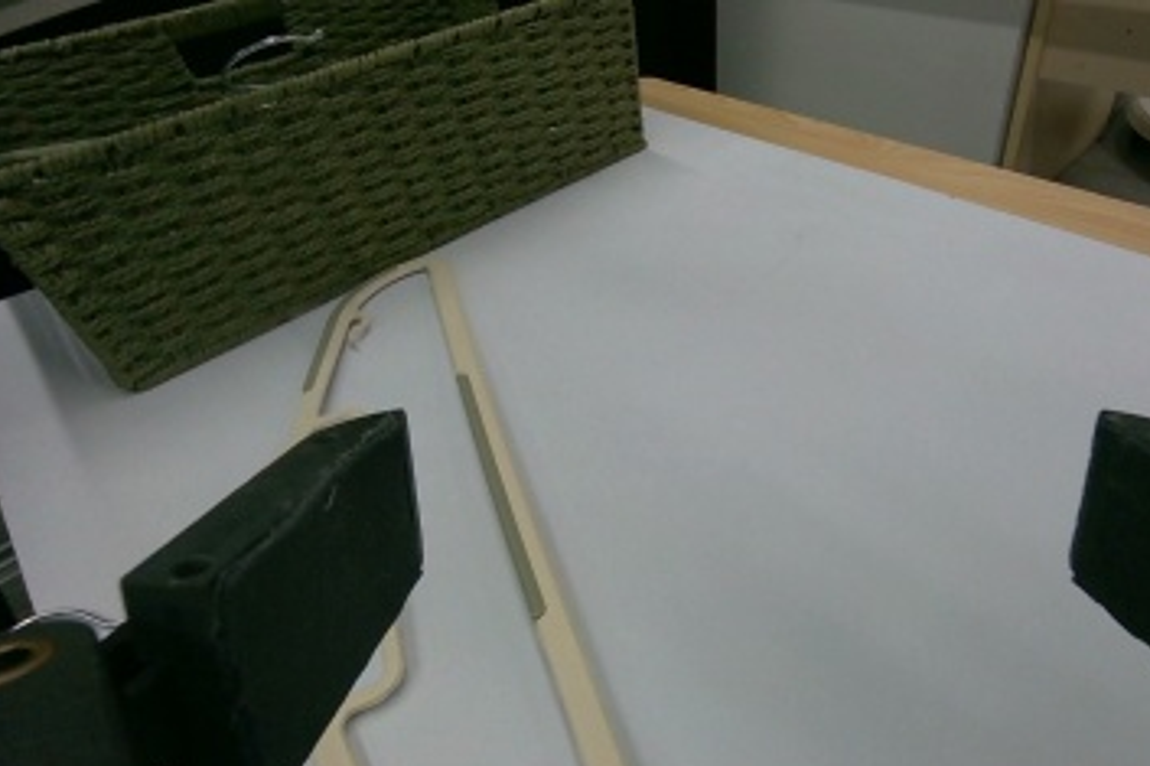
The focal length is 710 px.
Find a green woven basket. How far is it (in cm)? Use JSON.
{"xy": [190, 226], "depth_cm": 35.8}
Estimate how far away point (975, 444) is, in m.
0.30
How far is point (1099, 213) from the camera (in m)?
0.46
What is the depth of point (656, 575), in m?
0.26
